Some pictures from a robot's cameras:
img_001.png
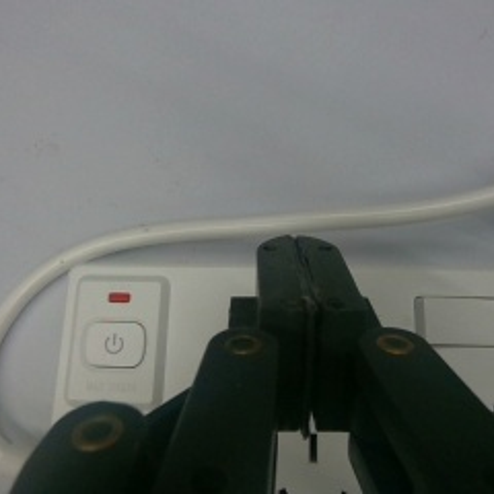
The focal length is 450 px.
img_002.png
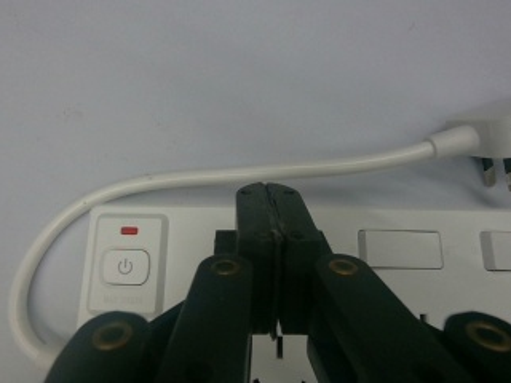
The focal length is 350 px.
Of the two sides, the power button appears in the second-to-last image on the left.
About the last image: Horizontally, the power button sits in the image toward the left.
